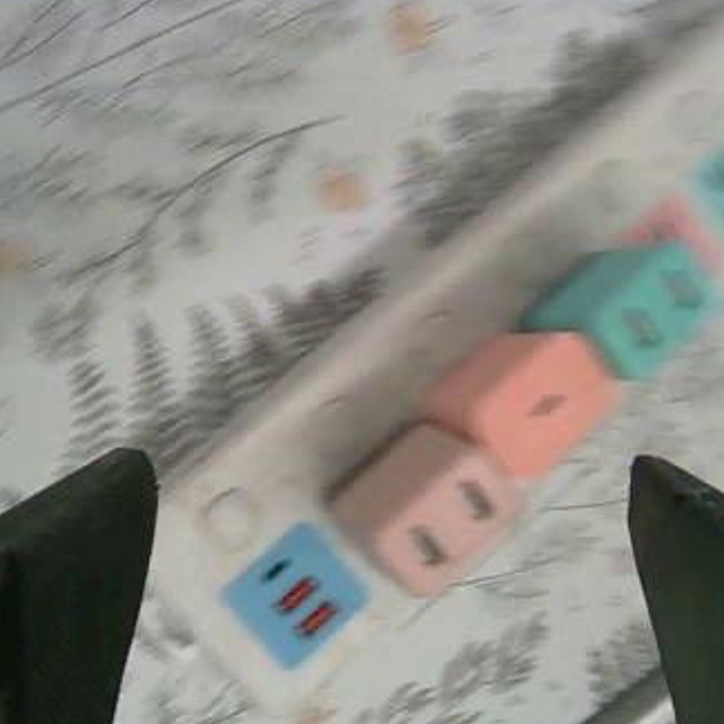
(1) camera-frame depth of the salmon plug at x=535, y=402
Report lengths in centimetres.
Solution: 24.1 centimetres.
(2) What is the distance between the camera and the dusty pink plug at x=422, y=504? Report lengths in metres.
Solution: 0.226 metres.
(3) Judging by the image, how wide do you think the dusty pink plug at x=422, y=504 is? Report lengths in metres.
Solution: 0.040 metres.
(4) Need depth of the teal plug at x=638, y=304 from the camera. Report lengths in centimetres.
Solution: 24.6 centimetres.
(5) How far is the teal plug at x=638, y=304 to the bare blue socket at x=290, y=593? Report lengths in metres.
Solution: 0.133 metres.
